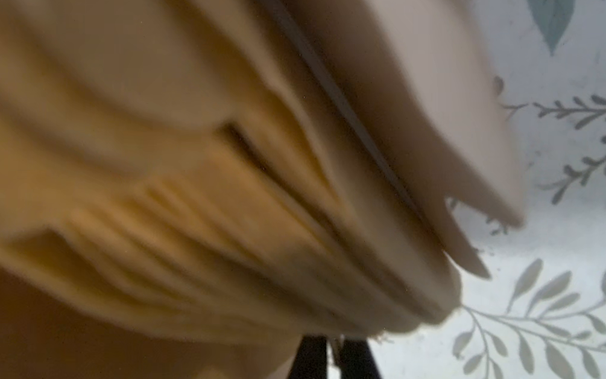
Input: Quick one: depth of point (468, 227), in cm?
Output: about 12.3 cm
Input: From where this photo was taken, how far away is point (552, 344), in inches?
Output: about 5.1 in
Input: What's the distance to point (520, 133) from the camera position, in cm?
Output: about 11.4 cm
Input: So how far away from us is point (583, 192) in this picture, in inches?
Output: about 4.6 in
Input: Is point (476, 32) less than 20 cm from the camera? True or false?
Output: true
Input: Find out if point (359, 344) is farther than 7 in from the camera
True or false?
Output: false
